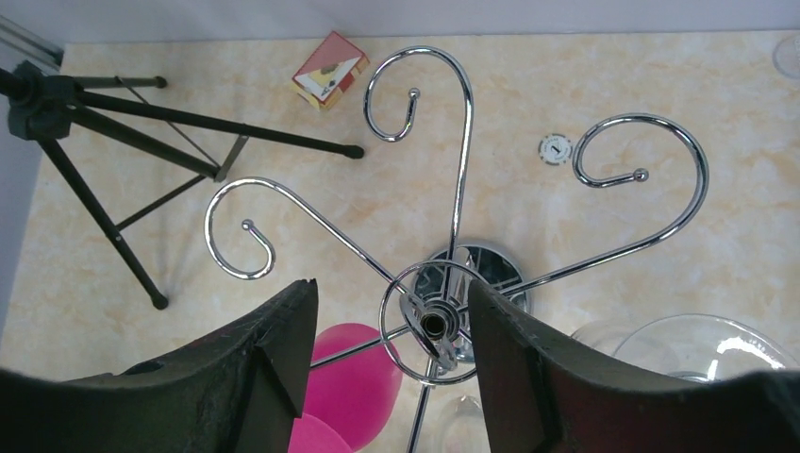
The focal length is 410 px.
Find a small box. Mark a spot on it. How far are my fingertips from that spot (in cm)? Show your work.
Where the fingertips would meet: pixel (389, 285), depth ≈ 14.9 cm
Small box: pixel (337, 61), depth ≈ 55.7 cm
Ahead = object depth - fingertip depth = 55.7 - 14.9 = 40.8 cm
Right of the fingertips ≈ -8.2 cm
Down from the fingertips ≈ -25.0 cm
Distance = sqrt(ahead^2 + right^2 + down^2) = sqrt(40.8^2 + (-8.2)^2 + (-25.0)^2) = 48.5 cm
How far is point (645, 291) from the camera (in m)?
0.461
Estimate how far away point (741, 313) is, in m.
0.439
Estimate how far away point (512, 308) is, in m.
0.111
